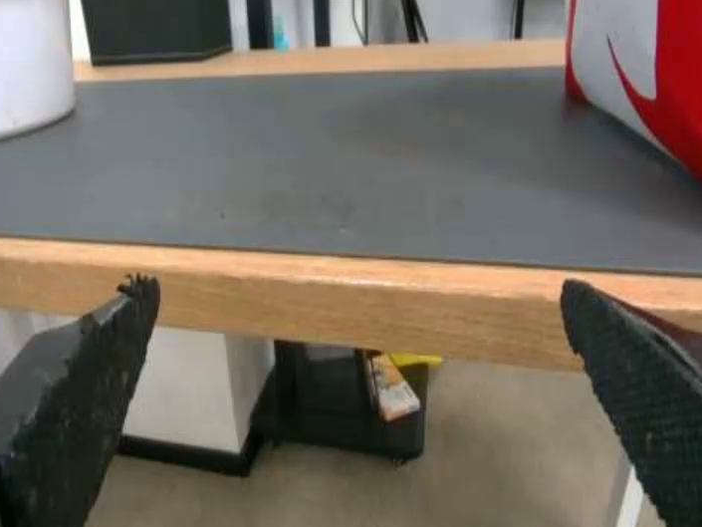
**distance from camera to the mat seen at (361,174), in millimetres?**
About 317 mm.

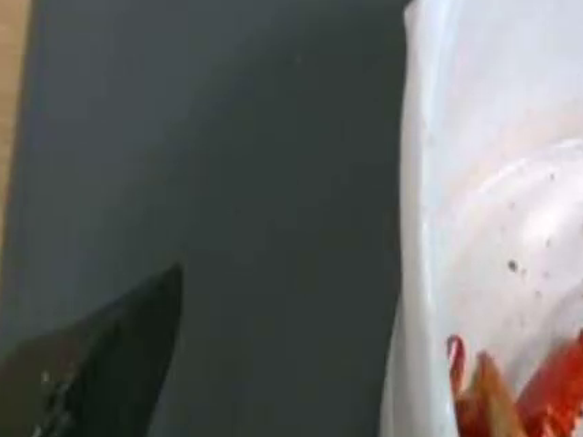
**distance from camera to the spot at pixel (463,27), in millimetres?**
About 153 mm.

